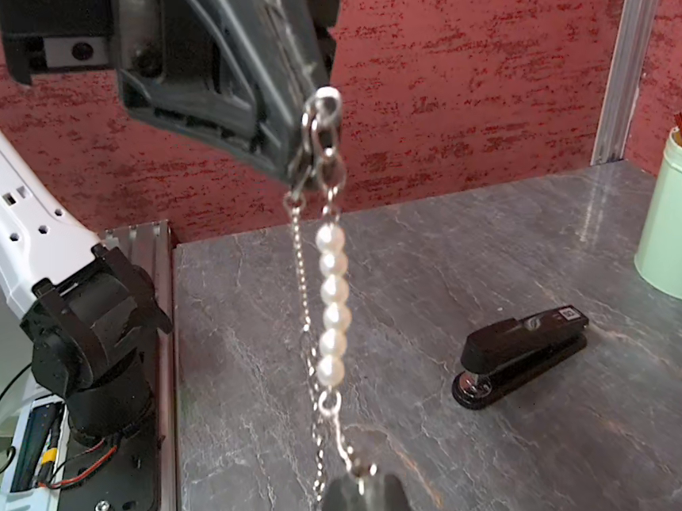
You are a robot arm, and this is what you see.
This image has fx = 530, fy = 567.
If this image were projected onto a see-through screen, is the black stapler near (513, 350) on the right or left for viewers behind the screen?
Left
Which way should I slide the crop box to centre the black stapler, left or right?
Right
